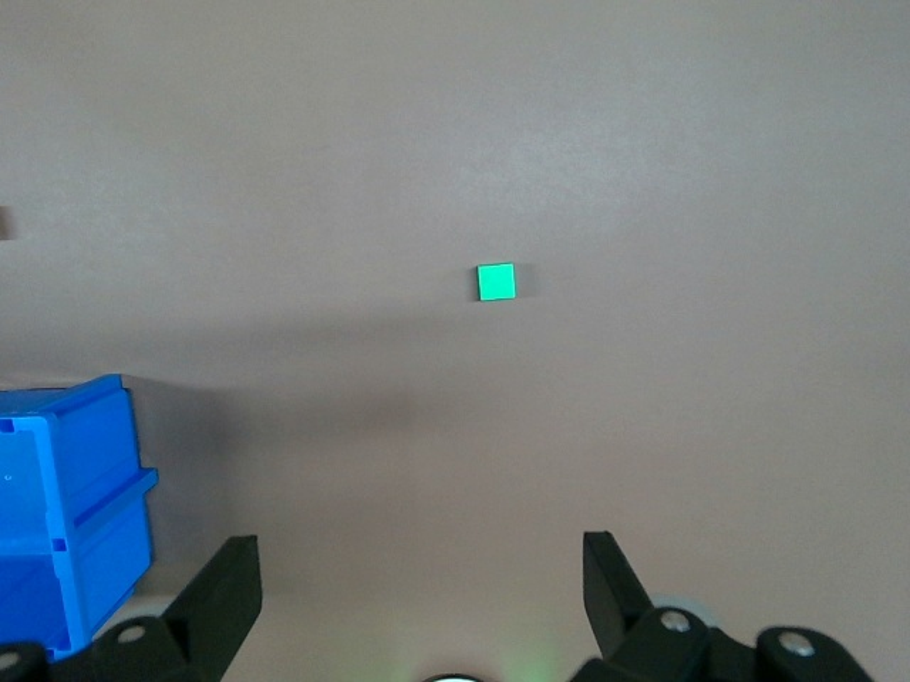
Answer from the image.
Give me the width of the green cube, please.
3.9 centimeters
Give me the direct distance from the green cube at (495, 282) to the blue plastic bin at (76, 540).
47.4 centimeters
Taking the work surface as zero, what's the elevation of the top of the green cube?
2.6 centimeters
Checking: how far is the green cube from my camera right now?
56.5 centimeters
